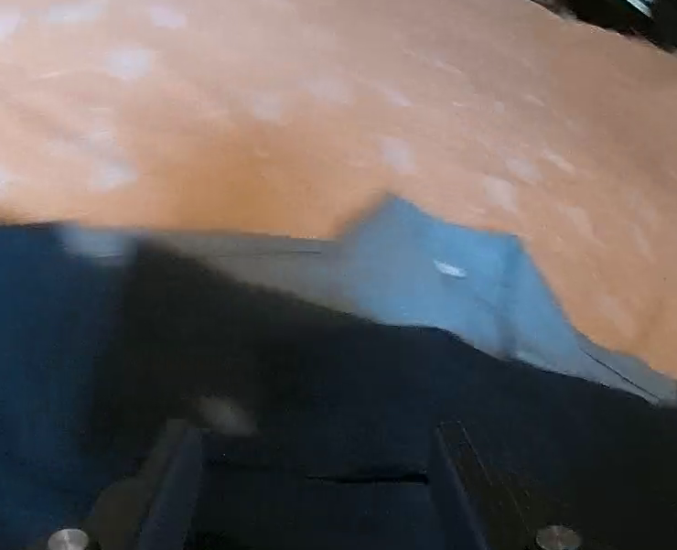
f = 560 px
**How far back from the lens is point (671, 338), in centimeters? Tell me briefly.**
Maybe 40.0 cm.

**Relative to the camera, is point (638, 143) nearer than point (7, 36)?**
No.

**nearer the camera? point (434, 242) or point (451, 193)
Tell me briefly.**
Looks like point (434, 242).

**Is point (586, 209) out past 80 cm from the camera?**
No.

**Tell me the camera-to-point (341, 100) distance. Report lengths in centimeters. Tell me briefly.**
I'd say 38.7 cm.

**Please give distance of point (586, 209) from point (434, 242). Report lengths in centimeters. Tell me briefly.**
Somewhere around 23.2 cm.

